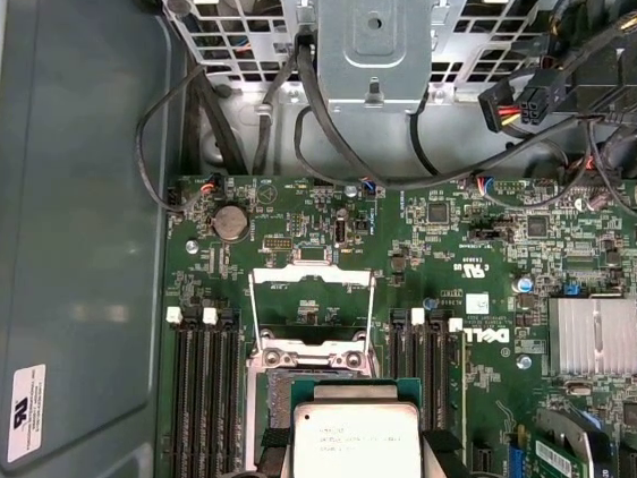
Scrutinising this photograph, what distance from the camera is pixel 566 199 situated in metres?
0.26

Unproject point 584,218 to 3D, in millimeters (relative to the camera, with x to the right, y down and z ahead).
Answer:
(157, -12, 261)

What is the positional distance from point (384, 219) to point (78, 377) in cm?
17.6

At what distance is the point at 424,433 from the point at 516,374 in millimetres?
137

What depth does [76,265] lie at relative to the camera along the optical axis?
18.3 centimetres

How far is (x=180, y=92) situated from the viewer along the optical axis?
29.0 cm

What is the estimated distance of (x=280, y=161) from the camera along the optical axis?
0.952 ft

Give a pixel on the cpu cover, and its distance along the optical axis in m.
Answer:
(309, 270), 0.263 m

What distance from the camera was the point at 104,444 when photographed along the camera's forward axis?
0.20 meters

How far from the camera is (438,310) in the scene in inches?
10.00

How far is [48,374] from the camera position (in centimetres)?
16.5

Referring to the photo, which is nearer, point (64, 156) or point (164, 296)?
point (64, 156)

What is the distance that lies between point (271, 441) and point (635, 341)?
21.5 centimetres

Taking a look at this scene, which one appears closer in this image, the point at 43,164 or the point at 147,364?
the point at 43,164

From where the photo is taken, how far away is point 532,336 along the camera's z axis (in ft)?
0.83

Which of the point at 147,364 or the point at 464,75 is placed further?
the point at 464,75

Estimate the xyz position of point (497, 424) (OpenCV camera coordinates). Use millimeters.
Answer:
(101, 105, 248)

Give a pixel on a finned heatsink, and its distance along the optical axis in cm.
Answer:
(594, 335), 24.1 cm
